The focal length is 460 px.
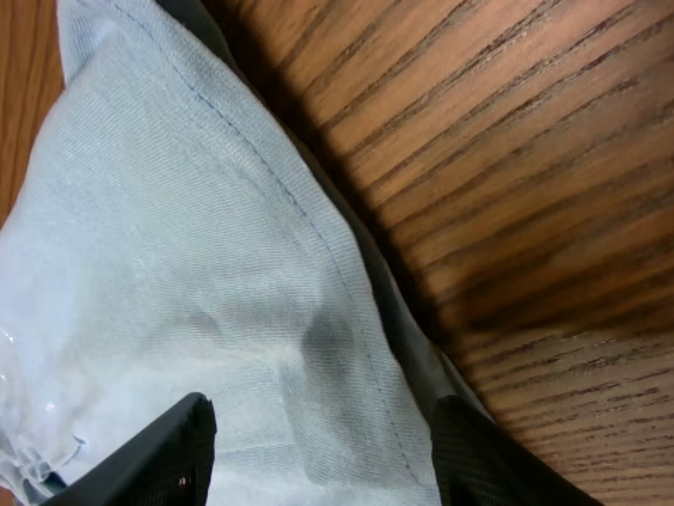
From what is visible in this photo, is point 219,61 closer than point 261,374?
Yes

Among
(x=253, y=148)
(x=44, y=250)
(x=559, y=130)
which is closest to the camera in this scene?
(x=559, y=130)

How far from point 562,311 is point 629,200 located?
0.026 meters

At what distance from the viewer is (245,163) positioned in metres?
0.106

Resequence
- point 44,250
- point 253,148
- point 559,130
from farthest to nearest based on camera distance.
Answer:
1. point 44,250
2. point 253,148
3. point 559,130

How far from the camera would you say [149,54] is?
9.9cm

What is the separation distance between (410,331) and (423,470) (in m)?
0.033

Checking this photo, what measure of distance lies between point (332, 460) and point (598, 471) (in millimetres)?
63

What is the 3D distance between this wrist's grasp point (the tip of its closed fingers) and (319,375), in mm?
24

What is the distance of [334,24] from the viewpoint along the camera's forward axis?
9.3 cm

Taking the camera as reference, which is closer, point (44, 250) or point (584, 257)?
point (584, 257)

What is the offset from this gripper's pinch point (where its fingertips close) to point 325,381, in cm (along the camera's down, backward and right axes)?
(-0.1, -2.3, 0.0)

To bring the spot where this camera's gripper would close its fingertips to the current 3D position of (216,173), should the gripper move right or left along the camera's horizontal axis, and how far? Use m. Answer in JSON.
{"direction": "left", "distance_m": 0.026}

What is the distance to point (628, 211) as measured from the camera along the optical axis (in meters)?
0.081

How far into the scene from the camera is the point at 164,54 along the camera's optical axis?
0.097 metres

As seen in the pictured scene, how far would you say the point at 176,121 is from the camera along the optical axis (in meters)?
0.107

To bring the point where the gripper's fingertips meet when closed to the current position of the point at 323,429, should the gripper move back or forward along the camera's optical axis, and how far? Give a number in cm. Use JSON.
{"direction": "forward", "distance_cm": 2.5}

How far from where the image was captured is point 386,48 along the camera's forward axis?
0.295 ft

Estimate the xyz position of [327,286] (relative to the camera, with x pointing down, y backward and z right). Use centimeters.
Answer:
(0.8, -11.1, -0.2)

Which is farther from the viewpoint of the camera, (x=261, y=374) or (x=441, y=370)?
(x=261, y=374)

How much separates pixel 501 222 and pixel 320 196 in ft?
0.129

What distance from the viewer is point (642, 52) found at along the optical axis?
0.070 m

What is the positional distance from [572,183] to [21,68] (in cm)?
18.5

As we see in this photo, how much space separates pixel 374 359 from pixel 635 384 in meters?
0.053

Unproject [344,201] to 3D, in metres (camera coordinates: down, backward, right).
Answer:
(-0.012, -0.109, 0.002)

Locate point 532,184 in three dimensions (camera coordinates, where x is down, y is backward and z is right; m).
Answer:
(-0.013, -0.087, 0.037)

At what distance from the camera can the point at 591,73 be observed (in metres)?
0.075
